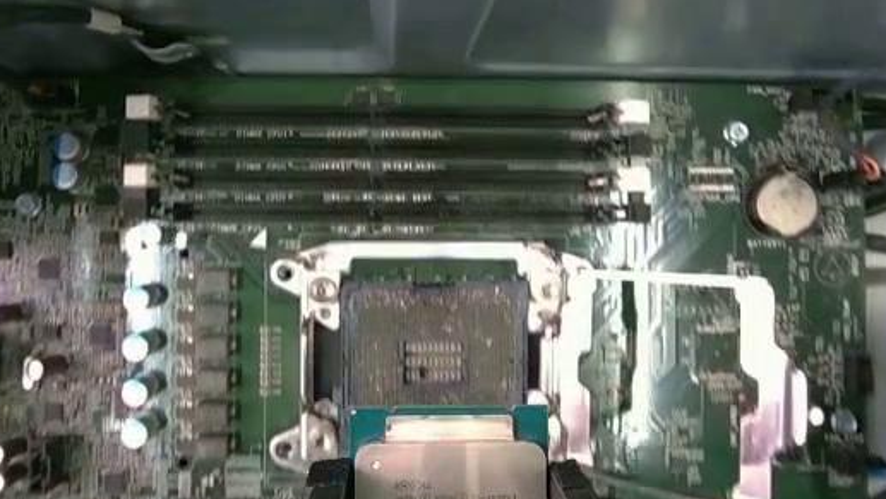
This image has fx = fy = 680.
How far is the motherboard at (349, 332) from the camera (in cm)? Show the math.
Actual size ≈ 27.9 cm
Edges: (0, 347), (863, 310)
Size in pixels = √((863 − 0)² + (347 − 310)²) = 864 px
Depth = focal length × actual size / size in pixels = 680 × 27.9 / 864 = 22.0 cm
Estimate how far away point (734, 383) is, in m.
0.220
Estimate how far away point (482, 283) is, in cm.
21.5
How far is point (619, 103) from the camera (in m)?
0.206
